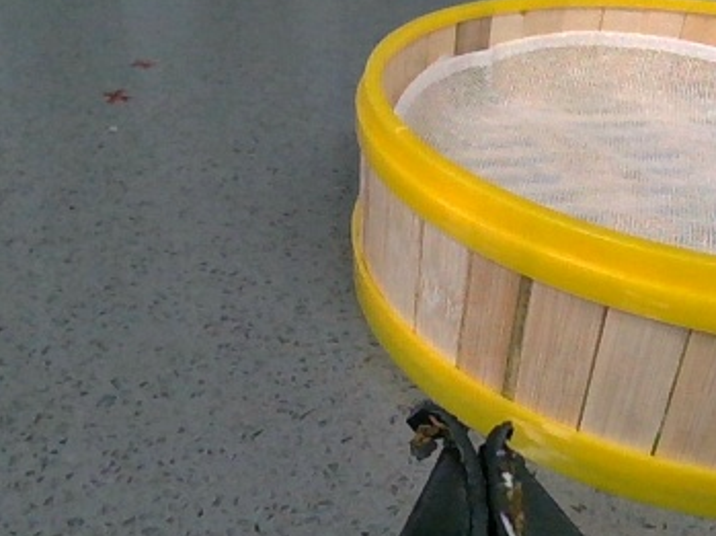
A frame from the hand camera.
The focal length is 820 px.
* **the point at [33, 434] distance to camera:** 0.208 m
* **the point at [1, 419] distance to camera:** 0.212 m
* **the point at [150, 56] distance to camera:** 0.458 m
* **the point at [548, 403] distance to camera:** 0.192 m
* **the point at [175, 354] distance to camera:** 0.236 m
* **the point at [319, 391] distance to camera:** 0.224 m
